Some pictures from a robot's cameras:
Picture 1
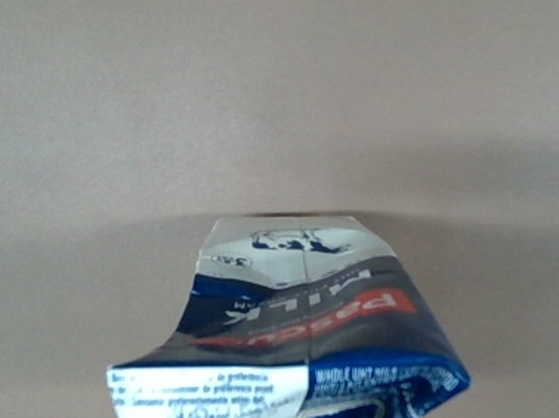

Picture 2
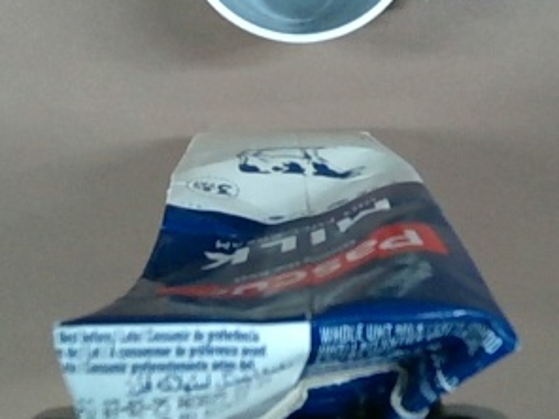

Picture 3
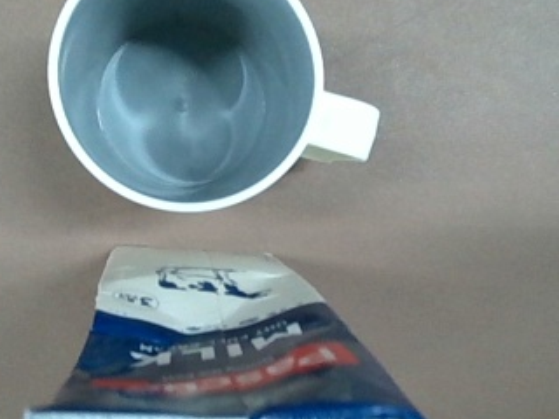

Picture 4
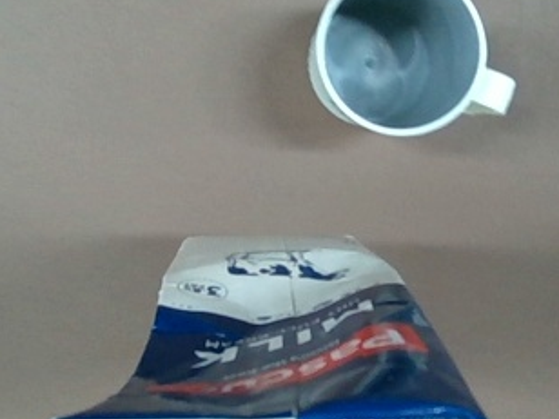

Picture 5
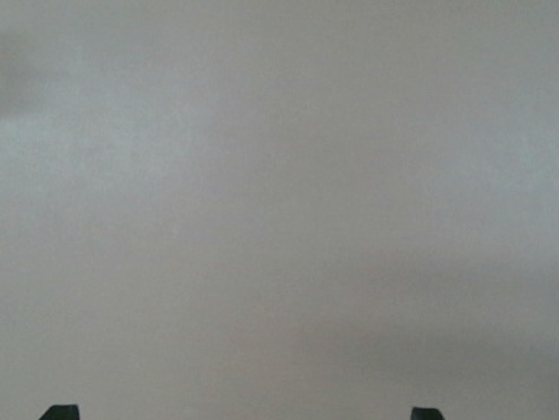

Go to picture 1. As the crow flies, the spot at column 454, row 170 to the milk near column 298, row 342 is 23.5 cm.
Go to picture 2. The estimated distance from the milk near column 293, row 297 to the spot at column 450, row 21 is 25.6 cm.
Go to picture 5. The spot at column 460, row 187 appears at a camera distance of 60.3 cm.
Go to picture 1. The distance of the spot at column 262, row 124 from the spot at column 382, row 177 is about 7.5 cm.
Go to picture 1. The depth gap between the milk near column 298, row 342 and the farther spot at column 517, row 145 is 20.4 cm.
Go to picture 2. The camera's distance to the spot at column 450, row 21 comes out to 33.9 cm.
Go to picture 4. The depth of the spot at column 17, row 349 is 44.8 cm.
